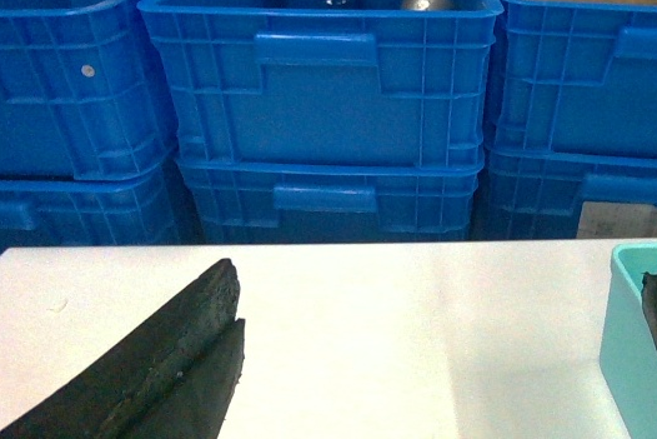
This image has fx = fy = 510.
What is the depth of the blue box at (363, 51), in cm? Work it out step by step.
True size ≈ 29.1 cm
Opposite edges: (156, 46), (487, 54)
Size in pixels = √((487 − 156)² + (54 − 46)²) = 331 px
Depth = focal length × true size ÷ size in pixels = 510 × 29.1 ÷ 331 = 44.8 cm
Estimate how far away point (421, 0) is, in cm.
61.1
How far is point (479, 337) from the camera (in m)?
0.398
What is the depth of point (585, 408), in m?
0.345
